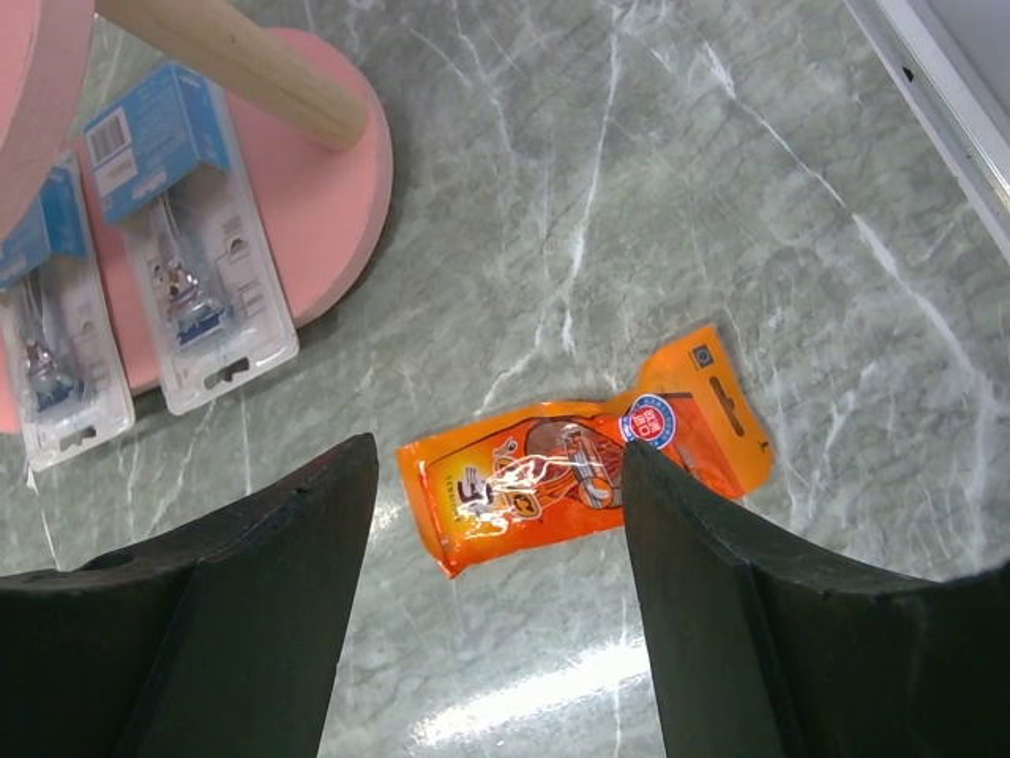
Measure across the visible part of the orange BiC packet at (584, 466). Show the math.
True size ≈ 17.2 cm
Edges: (421, 532), (745, 402)
Apparent size = sqrt((745 - 421)^2 + (532 - 402)^2) = 349 px
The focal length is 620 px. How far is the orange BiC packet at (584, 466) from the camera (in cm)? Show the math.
Distance = focal length * true size / apparent size = 620 * 17.2 / 349 = 30.6 cm
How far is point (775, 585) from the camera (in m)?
0.065
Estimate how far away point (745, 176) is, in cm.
28.8
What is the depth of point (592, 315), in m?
0.312
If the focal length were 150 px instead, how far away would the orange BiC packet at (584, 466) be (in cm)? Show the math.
Distance = focal length * true size / apparent size = 150 * 17.2 / 349 = 7.4 cm
